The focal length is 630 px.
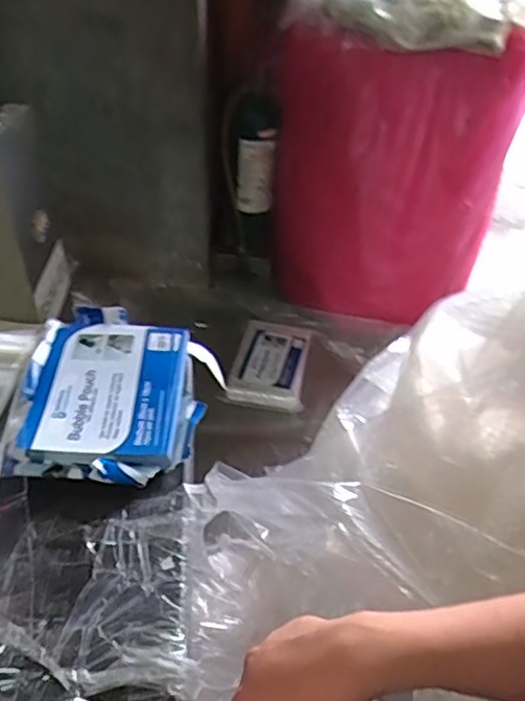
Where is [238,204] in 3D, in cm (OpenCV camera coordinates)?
(-7.5, -44.4, 197.3)

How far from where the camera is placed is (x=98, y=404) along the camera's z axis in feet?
2.25

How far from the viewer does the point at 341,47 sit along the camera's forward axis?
1.41 m

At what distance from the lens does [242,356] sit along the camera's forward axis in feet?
5.90

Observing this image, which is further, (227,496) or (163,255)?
(163,255)

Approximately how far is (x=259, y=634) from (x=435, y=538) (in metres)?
0.31

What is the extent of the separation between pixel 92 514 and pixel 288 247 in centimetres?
136.7

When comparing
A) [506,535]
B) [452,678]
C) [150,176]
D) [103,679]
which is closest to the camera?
[452,678]

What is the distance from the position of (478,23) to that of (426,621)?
4.562 feet

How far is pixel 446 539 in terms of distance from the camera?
1.781 ft

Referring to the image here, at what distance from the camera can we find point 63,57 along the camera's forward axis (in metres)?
1.57

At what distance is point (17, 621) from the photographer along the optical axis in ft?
1.73

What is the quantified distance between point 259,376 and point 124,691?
49.56 inches

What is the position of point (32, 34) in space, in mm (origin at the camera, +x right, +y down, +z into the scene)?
(-544, -741, 1532)

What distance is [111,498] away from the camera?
617 mm

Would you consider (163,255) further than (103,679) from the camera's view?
Yes

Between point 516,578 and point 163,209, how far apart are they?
5.292ft

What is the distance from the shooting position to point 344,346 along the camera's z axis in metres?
1.84

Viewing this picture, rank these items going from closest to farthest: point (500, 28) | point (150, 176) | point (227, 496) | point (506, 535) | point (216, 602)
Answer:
point (506, 535)
point (227, 496)
point (216, 602)
point (500, 28)
point (150, 176)

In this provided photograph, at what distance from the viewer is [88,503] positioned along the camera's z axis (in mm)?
615

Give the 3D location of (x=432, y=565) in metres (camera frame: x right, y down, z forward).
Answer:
(0.145, 0.185, 0.535)

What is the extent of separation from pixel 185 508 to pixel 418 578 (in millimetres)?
230
